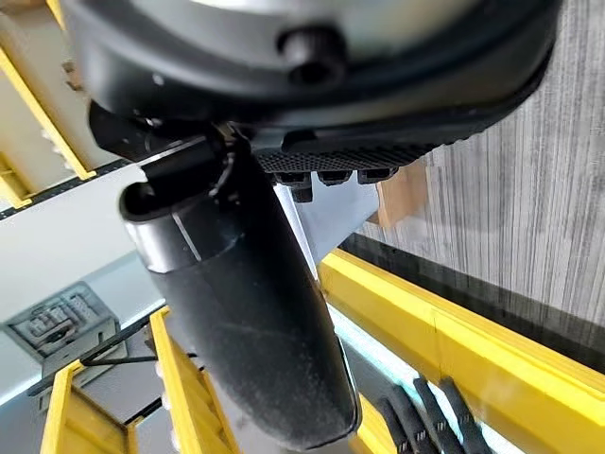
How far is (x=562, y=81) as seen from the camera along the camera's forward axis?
0.51 metres

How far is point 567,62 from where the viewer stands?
486mm

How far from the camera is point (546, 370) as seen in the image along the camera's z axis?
1.978 feet

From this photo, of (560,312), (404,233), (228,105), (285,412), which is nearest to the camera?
(228,105)

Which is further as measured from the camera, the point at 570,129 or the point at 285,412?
the point at 570,129

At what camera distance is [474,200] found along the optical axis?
78.7 cm

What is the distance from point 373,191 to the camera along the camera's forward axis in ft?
2.59

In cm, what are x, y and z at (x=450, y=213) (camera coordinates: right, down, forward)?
(45.3, -6.5, 87.3)

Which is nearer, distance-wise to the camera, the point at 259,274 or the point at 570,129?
the point at 259,274

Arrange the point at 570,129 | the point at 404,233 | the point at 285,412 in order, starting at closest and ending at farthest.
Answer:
the point at 285,412 → the point at 570,129 → the point at 404,233

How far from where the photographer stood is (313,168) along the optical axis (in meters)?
0.09

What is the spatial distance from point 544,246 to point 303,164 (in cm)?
85.3

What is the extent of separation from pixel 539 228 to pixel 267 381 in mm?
845

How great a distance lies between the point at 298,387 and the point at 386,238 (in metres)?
1.19

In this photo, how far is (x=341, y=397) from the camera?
0.08 meters

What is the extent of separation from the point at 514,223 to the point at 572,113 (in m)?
0.29

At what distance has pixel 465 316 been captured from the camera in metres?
0.76

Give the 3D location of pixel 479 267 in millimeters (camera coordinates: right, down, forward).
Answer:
(553, 101, 890)

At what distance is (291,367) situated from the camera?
71mm

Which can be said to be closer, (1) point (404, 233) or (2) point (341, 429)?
(2) point (341, 429)

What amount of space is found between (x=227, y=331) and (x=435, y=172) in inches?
35.49

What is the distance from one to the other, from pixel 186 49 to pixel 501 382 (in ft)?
3.20

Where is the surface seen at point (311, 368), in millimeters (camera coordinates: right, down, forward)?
(2, 34, 74)
